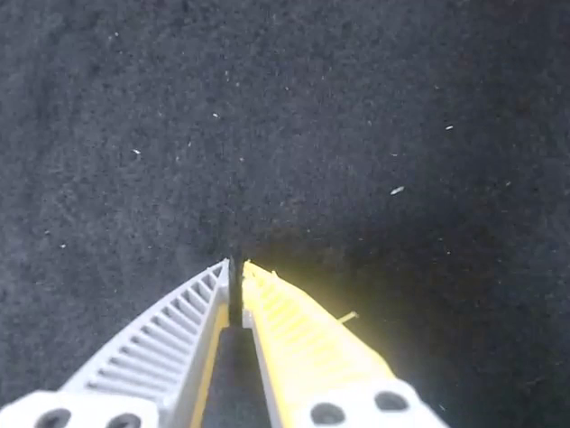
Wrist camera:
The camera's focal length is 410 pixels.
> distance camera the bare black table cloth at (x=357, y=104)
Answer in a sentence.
I'd estimate 144 mm.
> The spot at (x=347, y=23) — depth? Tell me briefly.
Depth: 146 mm.
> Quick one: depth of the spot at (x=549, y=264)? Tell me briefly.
Around 139 mm.
